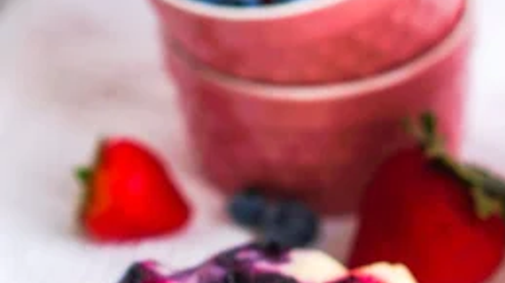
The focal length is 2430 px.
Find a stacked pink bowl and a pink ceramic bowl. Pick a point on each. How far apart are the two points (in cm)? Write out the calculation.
Stacked pink bowl: pixel (318, 63), depth: about 68.2 cm
Pink ceramic bowl: pixel (328, 18), depth: about 66.9 cm
Offset in the image plane: about 1.1 cm
Depth offset = 68.2 - 66.9 = 1.3 cm
Distance = sqrt(offset in the image plane^2 + depth offset^2) = sqrt(1.1^2 + 1.3^2) = 1.7 cm
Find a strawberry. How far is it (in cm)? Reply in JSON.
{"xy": [437, 217], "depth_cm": 66.6}
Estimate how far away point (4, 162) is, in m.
0.735
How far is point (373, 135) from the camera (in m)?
0.701
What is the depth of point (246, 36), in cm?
67.2
